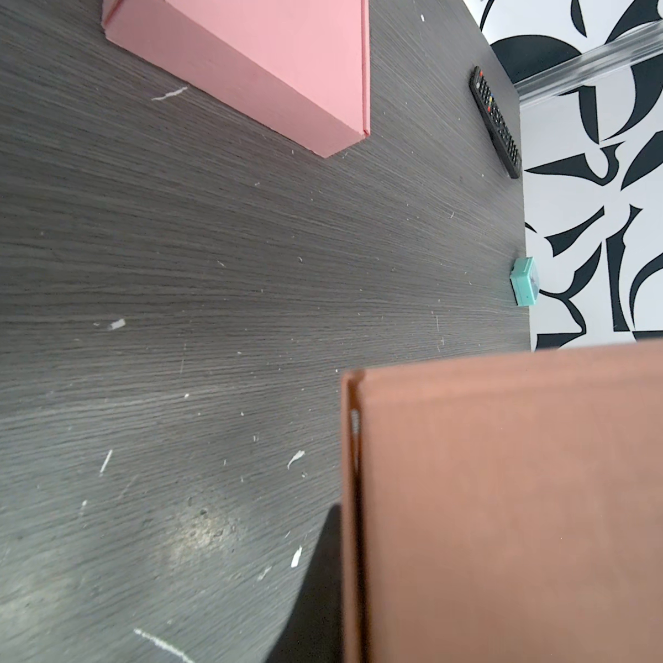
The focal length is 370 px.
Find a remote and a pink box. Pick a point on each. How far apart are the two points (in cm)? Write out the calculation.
Remote: pixel (506, 148), depth: about 59.2 cm
Pink box: pixel (278, 56), depth: about 20.3 cm
Offset across the image: about 30.2 cm
Depth offset = 59.2 - 20.3 = 38.9 cm
Distance = sqrt(offset across the image^2 + depth offset^2) = sqrt(30.2^2 + 38.9^2) = 49.2 cm
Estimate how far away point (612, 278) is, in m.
0.687
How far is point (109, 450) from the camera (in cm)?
16.6
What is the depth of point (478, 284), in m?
0.516
